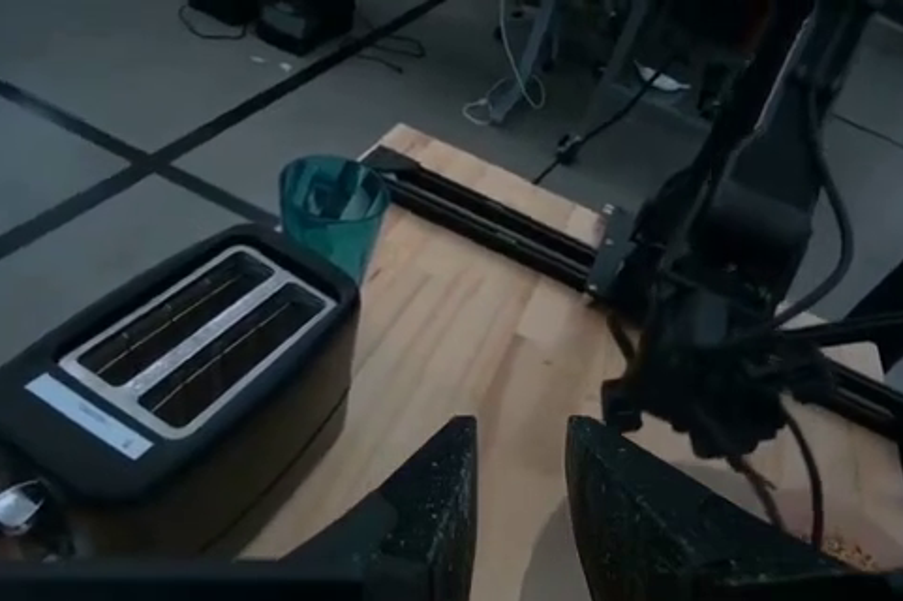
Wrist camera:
**Quick check: width of the black toaster @ (147,419) in centimetres? Answer in JSON.**
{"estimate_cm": 16.3}

**Tell me the distance from the viewpoint to the black toaster @ (147,419). (Unit: centimetres) Answer in JSON.**
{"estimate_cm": 32.2}

